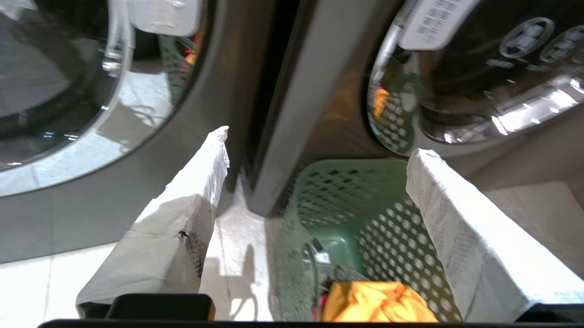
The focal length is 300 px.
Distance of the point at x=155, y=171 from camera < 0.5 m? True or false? true
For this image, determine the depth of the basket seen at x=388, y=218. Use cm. 60.0 cm
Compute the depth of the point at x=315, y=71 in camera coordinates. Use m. 0.330 m
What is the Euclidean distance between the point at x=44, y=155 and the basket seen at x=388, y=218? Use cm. 55.3 cm
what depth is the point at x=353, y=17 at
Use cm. 27.2 cm
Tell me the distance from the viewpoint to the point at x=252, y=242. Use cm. 69.6 cm
